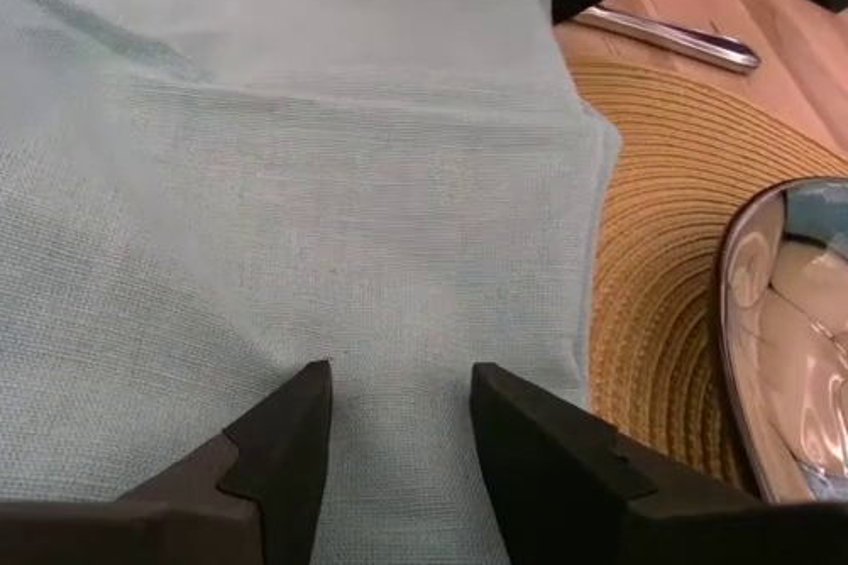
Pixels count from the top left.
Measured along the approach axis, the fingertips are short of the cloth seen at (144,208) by 2.3 cm.
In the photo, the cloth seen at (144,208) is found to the left of the gripper.
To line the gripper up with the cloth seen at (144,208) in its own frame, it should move 5.5 cm left and 3.3 cm up.
